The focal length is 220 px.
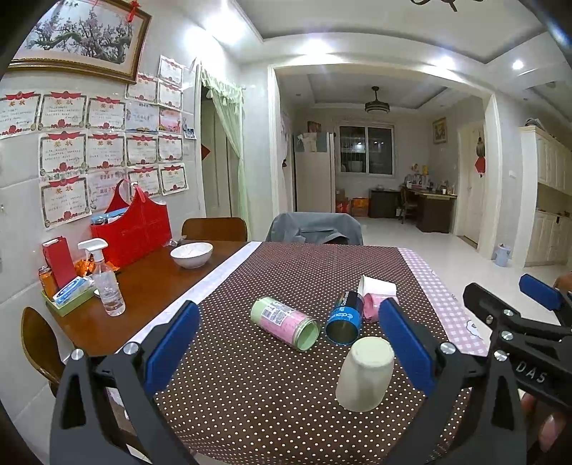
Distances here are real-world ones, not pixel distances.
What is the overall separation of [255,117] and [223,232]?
5.874 feet

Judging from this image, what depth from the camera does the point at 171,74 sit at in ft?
3.460

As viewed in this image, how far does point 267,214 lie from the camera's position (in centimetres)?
261.8

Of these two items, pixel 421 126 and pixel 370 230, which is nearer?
pixel 370 230

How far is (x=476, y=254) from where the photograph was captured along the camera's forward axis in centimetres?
235.5

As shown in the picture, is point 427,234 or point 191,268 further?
point 427,234

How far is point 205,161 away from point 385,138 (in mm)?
4092

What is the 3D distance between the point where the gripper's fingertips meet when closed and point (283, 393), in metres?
0.250

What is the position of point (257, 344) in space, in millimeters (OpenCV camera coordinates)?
(-58, 204, 393)

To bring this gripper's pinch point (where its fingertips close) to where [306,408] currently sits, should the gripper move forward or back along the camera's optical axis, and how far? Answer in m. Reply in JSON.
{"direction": "forward", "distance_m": 0.121}

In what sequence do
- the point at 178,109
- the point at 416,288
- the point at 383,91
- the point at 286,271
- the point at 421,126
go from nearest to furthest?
1. the point at 416,288
2. the point at 286,271
3. the point at 178,109
4. the point at 383,91
5. the point at 421,126

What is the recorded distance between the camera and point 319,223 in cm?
117.8

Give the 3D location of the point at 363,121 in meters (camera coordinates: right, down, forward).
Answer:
(1.756, -2.740, 4.351)

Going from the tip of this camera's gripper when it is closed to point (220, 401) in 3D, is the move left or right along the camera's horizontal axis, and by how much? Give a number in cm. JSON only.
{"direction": "left", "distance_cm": 10.1}

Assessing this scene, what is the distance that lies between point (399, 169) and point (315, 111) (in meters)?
2.372

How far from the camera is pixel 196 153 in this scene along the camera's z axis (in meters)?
1.551

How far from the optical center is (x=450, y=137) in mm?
2971

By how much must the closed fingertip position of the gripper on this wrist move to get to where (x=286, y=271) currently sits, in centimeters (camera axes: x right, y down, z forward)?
(-0.3, 6.8, 57.2)

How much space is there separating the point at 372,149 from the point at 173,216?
4.637 metres

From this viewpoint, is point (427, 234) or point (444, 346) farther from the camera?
point (427, 234)

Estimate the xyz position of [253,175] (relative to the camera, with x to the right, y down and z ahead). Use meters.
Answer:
(-0.395, -0.748, 2.489)

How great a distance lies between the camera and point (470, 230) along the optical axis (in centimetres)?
290.5

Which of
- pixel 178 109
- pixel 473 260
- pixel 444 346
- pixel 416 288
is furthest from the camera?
pixel 473 260

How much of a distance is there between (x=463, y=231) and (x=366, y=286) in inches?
159.52

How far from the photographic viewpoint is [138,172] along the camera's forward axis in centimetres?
99.9

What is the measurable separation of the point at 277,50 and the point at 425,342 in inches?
113.02

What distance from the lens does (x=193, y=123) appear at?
1441mm
